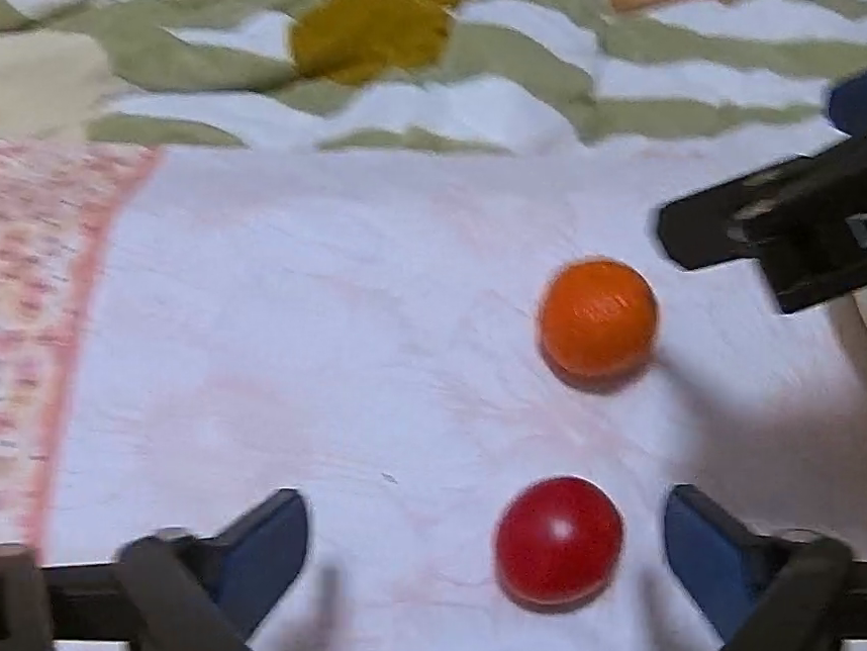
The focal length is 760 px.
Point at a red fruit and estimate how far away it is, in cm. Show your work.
Pixel: (557, 554)
Edge pixels: (493, 544), (623, 544)
Apparent size = 623 - 493 = 130 px
True size: about 3.3 cm
Depth = focal length * true size / apparent size = 760 * 3.3 / 130 = 19.3 cm
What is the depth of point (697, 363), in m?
0.24
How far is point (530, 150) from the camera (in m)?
0.53
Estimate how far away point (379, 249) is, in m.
0.26
